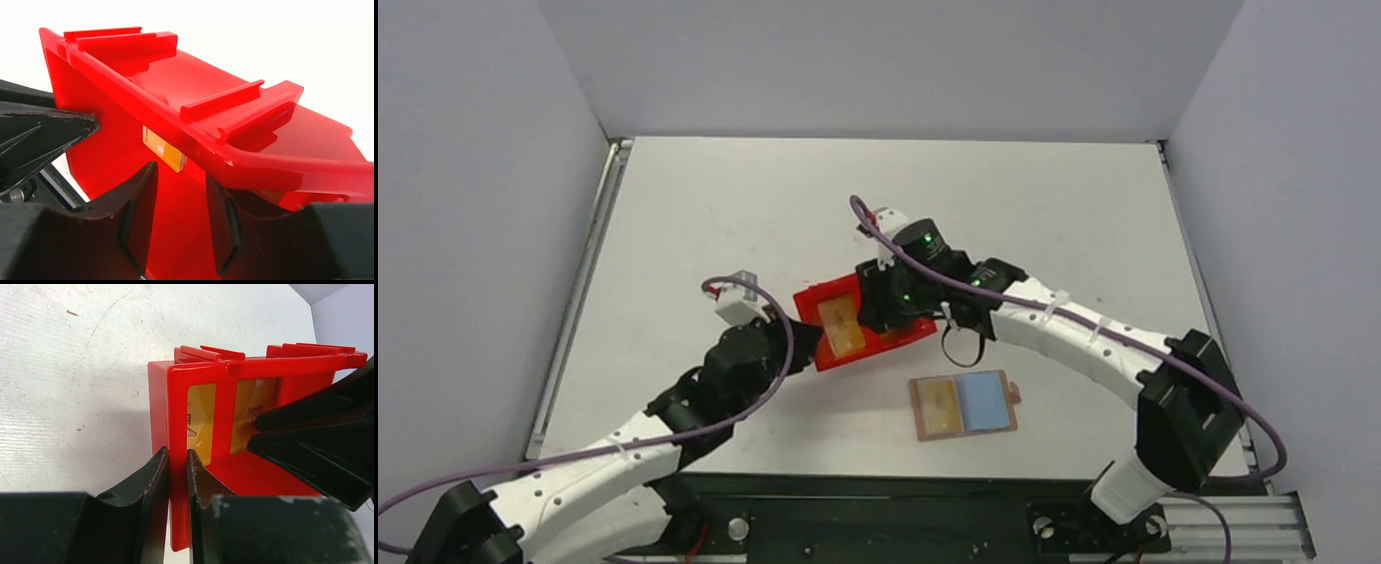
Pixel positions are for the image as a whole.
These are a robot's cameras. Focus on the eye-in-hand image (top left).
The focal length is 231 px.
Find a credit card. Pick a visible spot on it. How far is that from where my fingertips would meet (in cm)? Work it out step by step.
Where the fingertips would meet: at (181, 168), depth ≈ 14.9 cm
Credit card: at (164, 150), depth ≈ 20.0 cm
Forward = object depth − fingertip depth = 20.0 − 14.9 = 5.1 cm
Right of the fingertips ≈ -1.6 cm
Down from the fingertips ≈ -0.9 cm
Distance = √(forward² + right² + down²) = √(5.1² + (-1.6)² + (-0.9)²) = 5.4 cm
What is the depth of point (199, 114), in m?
0.097
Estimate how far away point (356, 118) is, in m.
0.238
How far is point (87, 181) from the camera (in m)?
0.193
